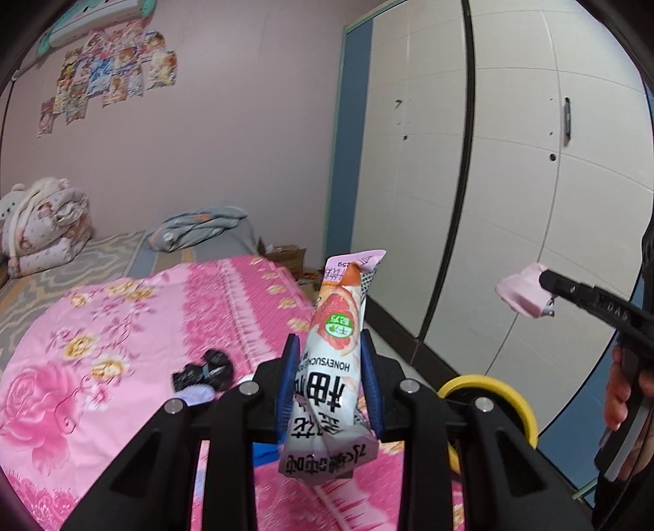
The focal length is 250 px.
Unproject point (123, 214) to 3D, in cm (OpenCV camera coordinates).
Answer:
(-140.2, -44.1, 126.7)

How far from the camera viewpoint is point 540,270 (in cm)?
17.8

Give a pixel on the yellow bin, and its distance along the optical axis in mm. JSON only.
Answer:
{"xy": [511, 402], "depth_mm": 419}

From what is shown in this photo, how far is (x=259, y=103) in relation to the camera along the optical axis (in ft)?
4.424

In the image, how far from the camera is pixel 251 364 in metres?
0.435

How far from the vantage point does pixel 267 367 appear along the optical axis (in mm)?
90

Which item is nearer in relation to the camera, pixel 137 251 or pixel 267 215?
pixel 137 251

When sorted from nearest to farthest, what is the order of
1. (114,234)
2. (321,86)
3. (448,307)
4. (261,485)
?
(261,485) < (448,307) < (114,234) < (321,86)

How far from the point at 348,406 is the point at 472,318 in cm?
97.6

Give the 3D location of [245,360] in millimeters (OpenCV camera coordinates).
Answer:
(-156, 157, 445)

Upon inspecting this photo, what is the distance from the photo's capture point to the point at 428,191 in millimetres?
998

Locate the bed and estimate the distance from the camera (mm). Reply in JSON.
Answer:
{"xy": [135, 311], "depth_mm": 521}

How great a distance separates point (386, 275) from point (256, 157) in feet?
3.793

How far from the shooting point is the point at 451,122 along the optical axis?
0.793m

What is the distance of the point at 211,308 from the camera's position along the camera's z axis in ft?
1.921

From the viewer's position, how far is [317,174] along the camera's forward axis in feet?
5.748

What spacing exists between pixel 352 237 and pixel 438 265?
2.382 ft

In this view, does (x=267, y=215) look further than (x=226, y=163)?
Yes

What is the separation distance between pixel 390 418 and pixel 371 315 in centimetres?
151.1
